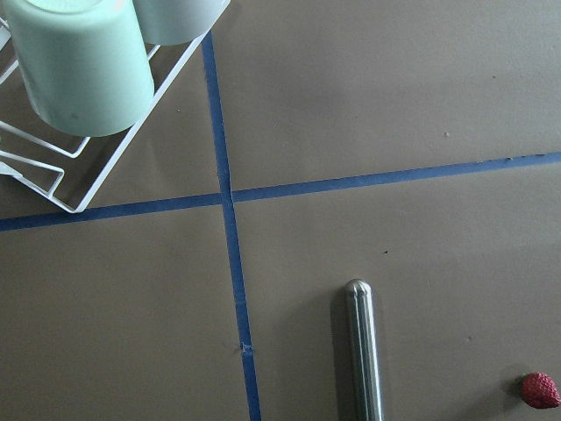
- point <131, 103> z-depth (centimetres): 24
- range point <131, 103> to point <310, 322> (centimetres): 23
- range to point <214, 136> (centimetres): 35
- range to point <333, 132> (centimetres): 36
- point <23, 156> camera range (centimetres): 33
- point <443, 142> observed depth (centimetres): 37
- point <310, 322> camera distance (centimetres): 36
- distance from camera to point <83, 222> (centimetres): 34
